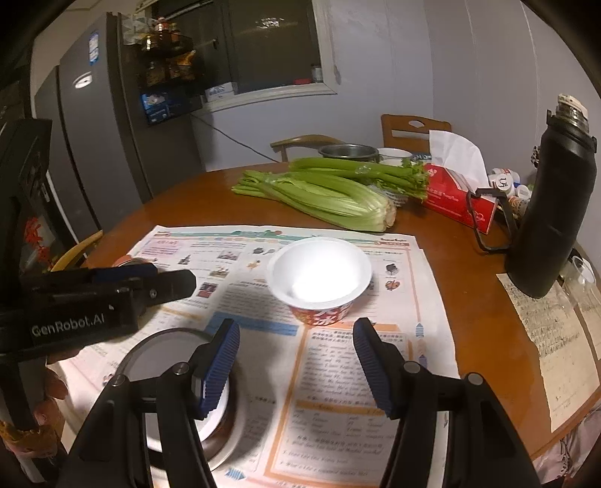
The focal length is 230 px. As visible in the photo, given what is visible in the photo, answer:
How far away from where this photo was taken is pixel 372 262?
306mm

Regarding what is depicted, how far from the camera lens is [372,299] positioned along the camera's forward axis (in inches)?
10.18

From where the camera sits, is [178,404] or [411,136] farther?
[411,136]

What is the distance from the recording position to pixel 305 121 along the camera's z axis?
1204 millimetres

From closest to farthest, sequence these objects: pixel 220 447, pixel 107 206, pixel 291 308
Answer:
pixel 220 447, pixel 291 308, pixel 107 206

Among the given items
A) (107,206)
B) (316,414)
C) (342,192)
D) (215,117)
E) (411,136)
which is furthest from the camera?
(215,117)

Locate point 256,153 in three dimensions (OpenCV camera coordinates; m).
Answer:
(-0.271, -0.704, 1.361)

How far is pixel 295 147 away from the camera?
1.306 m

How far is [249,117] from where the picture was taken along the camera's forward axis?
47.18 inches

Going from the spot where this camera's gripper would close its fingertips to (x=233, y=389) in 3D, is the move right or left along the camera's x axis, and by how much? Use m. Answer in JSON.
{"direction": "left", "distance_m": 0.051}

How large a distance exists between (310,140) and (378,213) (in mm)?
1101

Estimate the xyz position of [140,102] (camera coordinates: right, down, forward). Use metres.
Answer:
(-0.748, -0.760, 0.698)

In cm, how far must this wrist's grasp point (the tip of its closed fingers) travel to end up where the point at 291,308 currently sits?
10.0

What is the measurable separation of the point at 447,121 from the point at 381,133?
0.436 meters

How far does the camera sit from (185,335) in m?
0.178

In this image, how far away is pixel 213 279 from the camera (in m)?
0.311

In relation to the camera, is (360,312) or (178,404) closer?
(178,404)

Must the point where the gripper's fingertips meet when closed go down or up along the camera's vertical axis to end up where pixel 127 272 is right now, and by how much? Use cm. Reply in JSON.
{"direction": "up", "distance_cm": 2.9}

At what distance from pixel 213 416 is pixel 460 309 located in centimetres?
28.0

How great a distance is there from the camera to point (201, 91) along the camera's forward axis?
1.082 m

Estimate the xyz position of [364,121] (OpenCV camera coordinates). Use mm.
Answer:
(403, -847, 1162)

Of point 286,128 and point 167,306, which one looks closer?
point 167,306

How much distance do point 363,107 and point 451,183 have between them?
3.575 ft

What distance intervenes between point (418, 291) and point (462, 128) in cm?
112.4

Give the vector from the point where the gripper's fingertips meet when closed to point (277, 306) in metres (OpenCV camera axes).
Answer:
(-0.026, 0.015, 0.137)

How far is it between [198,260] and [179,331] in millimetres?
188

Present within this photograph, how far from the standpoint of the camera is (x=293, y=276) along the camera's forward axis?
10.64 inches
